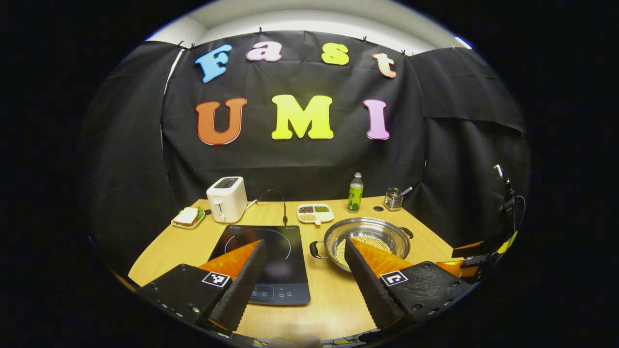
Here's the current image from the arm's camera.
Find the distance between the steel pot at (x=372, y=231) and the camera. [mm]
465 millimetres.
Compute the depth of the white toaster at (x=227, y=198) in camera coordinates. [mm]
Close to 516 millimetres.
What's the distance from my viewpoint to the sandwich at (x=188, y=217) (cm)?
Close to 47.0 centimetres.
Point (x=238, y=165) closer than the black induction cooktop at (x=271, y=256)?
No.
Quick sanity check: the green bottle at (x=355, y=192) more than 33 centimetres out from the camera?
Yes.
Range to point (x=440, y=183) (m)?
Depth: 0.726 metres.
